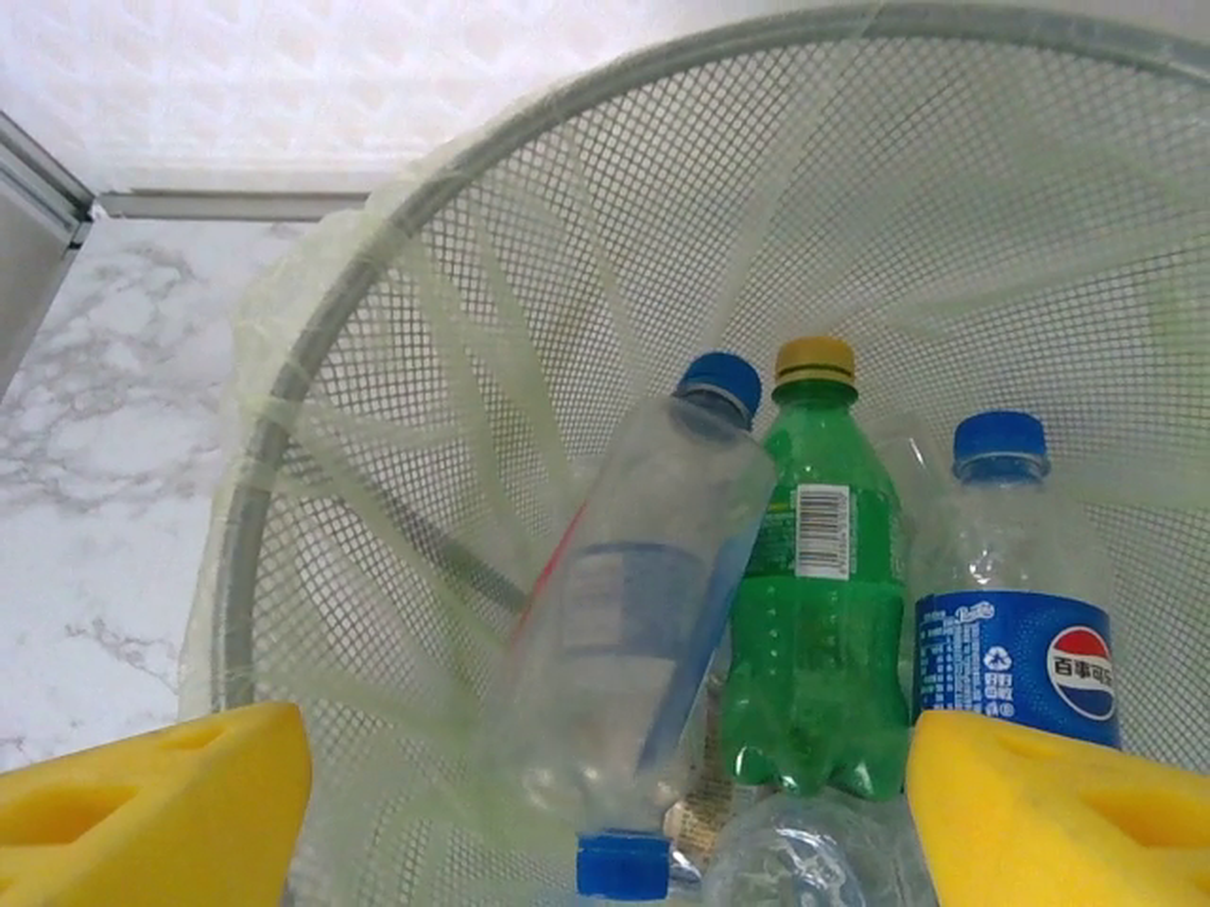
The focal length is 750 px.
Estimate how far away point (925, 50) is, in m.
0.183
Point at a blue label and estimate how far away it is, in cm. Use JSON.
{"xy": [1018, 656], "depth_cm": 21.7}
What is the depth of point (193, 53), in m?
0.492
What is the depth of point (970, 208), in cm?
21.3
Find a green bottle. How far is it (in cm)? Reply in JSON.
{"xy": [813, 698], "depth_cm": 23.5}
